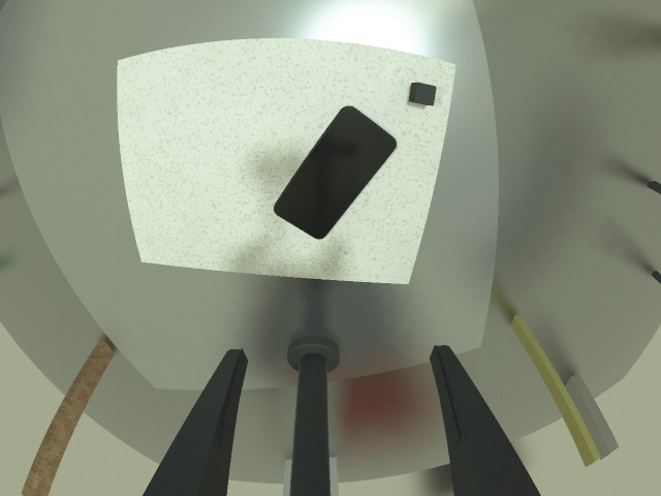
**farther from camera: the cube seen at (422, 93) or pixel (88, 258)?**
pixel (88, 258)

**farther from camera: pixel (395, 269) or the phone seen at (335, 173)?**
pixel (395, 269)

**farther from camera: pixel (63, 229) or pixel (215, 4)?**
pixel (63, 229)

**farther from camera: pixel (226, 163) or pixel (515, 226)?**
pixel (515, 226)

